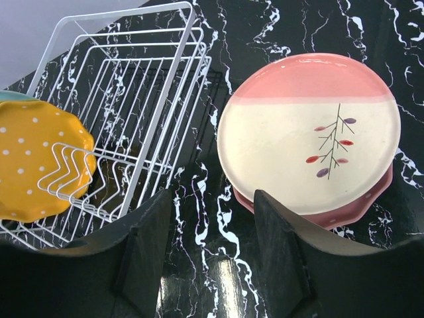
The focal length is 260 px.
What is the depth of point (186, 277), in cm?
36.4
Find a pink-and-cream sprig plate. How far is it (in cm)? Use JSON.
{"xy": [311, 132], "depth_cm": 30.8}
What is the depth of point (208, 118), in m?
0.42
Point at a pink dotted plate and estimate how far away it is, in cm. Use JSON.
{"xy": [358, 210], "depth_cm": 27.4}
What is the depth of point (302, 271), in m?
0.07
